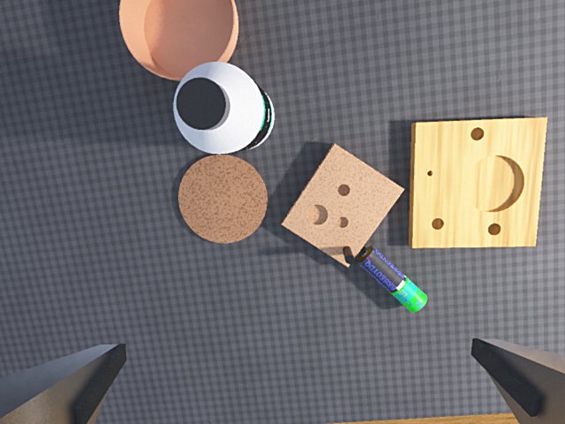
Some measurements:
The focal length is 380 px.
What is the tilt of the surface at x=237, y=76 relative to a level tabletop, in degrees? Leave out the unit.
55
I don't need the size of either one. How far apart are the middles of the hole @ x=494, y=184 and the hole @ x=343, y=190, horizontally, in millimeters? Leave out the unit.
129
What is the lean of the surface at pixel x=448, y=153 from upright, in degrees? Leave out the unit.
90
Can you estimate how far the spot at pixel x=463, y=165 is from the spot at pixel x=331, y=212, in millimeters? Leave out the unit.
120
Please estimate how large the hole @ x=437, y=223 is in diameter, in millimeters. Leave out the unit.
11
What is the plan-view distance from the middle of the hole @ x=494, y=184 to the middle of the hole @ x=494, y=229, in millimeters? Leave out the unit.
40
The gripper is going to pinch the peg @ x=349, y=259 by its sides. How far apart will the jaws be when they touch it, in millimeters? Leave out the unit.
8
